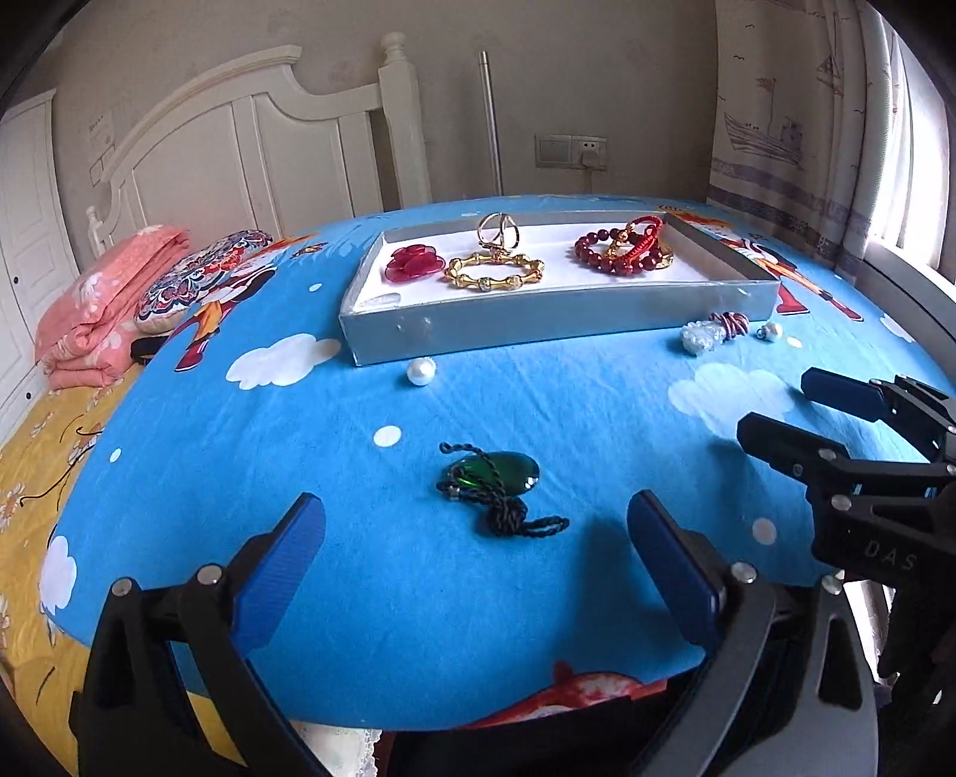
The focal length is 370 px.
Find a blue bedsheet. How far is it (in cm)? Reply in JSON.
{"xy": [416, 621], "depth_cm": 9.7}
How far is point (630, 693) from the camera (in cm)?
7.3
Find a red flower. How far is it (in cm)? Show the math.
Pixel: (410, 263)
Edges: (384, 270), (437, 255)
Size in pixels = sqrt((437 - 384)^2 + (270 - 255)^2) = 55 px
Actual size: about 4.3 cm
Distance from the camera = focal length * actual size / size in pixels = 370 * 4.3 / 55 = 28.9 cm
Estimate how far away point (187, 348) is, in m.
0.261
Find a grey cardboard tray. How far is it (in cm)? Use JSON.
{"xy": [493, 319], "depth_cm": 18.9}
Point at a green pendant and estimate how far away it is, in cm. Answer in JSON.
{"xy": [519, 470], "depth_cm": 13.3}
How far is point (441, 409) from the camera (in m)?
0.169
